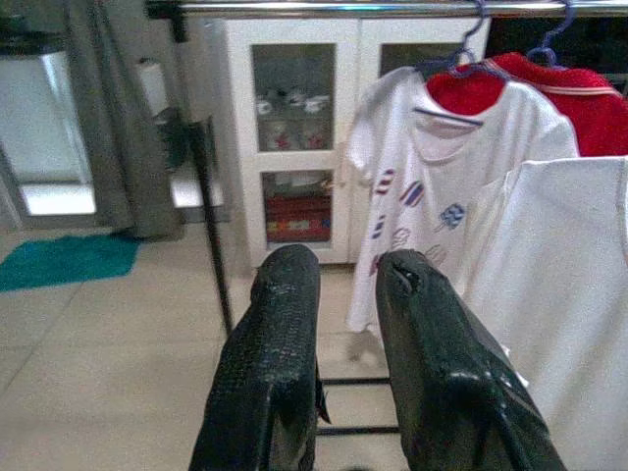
### the spot at pixel 346,88 further from lens than the spot at pixel 433,337
Return a boolean.
true

### How do the spot at pixel 539,80 and the spot at pixel 440,281 compare, which is closer to the camera?
spot at pixel 440,281

### The spot at pixel 395,100 vs the spot at pixel 392,242, which is nearer the lens?
spot at pixel 395,100

